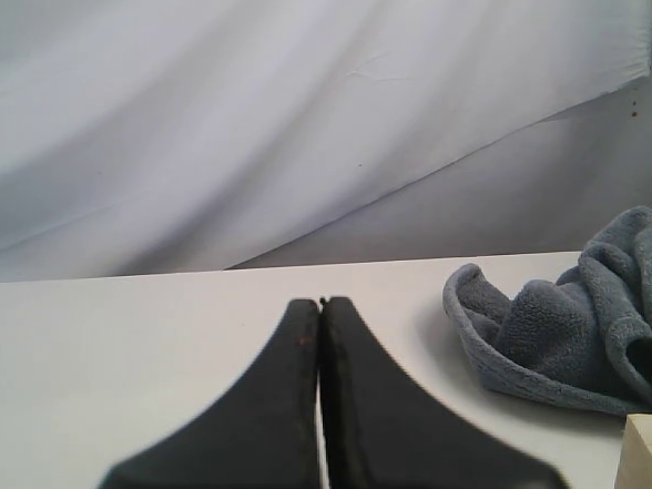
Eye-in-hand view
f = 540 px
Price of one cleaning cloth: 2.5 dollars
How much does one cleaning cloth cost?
2.5 dollars
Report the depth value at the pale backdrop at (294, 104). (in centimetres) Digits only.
64.5
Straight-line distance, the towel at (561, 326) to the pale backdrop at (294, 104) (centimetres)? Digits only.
41.6
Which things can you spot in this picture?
Gripper fingers, table, cloth, backdrop, part of a beige object
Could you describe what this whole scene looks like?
A mostly bare, pale tabletop stretches in front of a draped white and grey backdrop. A crumpled blue-grey cloth lies on the right, with part of a beige object at the lower right edge. The dark gripper fingers reach in from the bottom.
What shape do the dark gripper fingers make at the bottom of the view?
They taper upward from a wide base to a narrow, blunt tip, with a thin line down the middle.
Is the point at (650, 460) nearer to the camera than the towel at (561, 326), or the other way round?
point at (650, 460)
